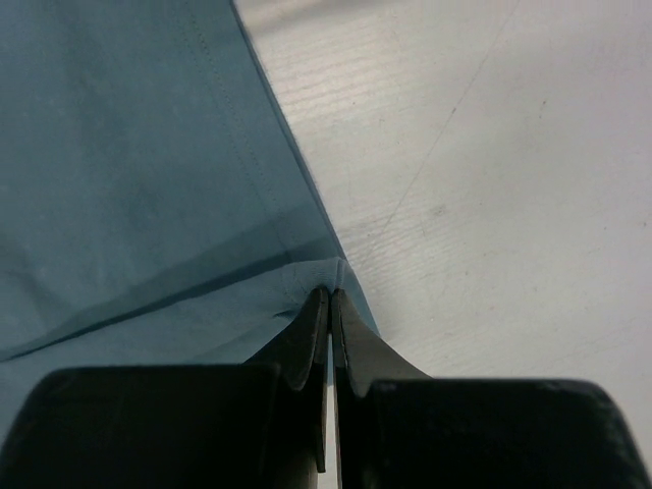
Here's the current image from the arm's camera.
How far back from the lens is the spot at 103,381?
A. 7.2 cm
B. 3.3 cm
B
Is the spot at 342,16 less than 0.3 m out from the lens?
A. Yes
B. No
A
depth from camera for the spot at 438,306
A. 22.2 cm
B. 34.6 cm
A
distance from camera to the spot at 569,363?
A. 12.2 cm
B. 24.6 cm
B
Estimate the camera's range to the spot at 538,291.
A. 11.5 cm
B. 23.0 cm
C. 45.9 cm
B
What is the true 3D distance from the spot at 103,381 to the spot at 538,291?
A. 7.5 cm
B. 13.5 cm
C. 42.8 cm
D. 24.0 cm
D
